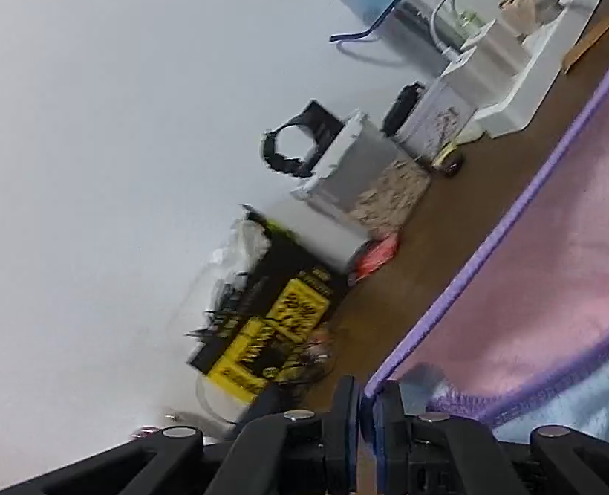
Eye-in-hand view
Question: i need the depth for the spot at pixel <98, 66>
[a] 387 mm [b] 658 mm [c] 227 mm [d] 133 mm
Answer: [b] 658 mm

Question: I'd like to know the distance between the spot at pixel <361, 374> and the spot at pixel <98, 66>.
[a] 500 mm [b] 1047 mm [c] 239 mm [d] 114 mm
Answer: [a] 500 mm

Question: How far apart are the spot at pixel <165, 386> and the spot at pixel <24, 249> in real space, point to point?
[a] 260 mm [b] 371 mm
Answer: [a] 260 mm

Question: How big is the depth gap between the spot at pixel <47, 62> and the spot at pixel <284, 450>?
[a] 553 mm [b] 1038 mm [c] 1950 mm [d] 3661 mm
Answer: [a] 553 mm

